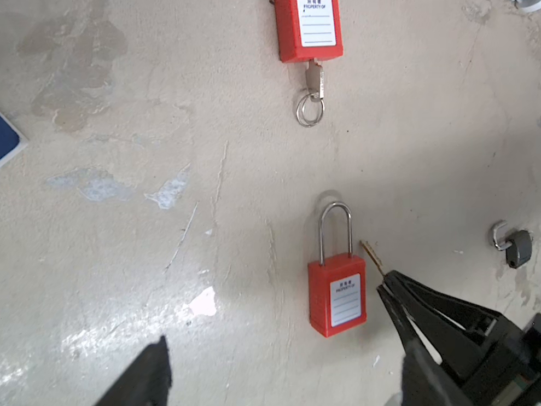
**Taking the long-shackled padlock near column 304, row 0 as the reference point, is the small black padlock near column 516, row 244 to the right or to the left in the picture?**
Right.

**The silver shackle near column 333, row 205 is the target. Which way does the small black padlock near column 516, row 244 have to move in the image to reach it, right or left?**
Left.

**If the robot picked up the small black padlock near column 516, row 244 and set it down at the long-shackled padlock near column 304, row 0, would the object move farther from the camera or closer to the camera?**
Closer.

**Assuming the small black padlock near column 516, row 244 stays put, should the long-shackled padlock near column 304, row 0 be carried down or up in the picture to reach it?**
Down.

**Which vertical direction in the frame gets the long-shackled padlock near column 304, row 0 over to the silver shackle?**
Down.

